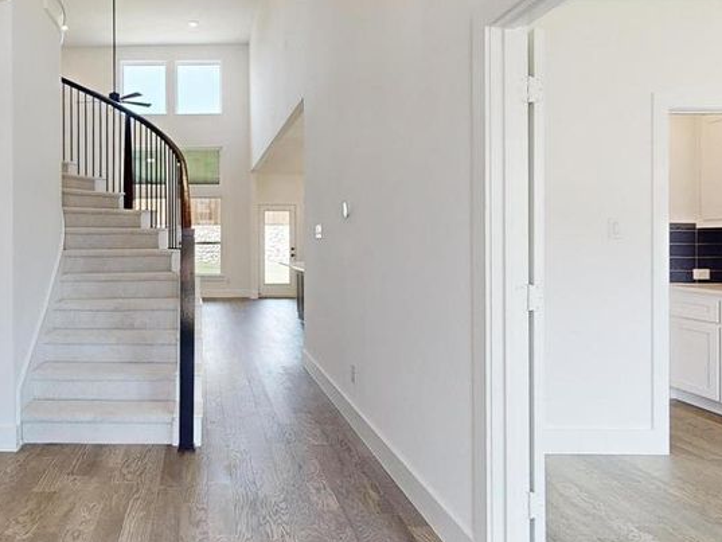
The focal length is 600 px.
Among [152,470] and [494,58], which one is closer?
[494,58]

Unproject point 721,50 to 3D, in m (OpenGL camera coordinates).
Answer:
(2.15, 1.35, -3.94)

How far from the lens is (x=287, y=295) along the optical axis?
12.2 metres

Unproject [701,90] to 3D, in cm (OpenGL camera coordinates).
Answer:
(203, 110, -394)

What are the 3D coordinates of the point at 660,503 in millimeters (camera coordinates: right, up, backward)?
(1403, -1103, -3184)

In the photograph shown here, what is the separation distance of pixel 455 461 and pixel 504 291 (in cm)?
77

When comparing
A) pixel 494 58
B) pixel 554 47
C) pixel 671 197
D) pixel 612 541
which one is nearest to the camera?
pixel 494 58

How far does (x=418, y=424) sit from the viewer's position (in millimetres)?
2882

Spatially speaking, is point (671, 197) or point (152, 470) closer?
point (152, 470)

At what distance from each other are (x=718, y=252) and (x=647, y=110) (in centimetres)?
219

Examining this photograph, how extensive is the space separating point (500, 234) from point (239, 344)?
17.2ft

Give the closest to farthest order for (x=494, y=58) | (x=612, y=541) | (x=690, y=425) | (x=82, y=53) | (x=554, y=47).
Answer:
(x=494, y=58), (x=612, y=541), (x=554, y=47), (x=690, y=425), (x=82, y=53)

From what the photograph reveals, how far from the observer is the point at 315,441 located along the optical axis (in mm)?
3759

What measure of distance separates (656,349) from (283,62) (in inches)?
198

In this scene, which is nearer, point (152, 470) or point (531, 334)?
point (531, 334)

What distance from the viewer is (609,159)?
12.6ft

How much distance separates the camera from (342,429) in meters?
4.03

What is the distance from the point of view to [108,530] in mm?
2479

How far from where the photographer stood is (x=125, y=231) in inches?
194

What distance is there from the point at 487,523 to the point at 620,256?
2.20 metres

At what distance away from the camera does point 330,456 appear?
3.53 meters

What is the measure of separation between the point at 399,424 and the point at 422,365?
1.55ft

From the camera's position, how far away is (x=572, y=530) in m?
2.82
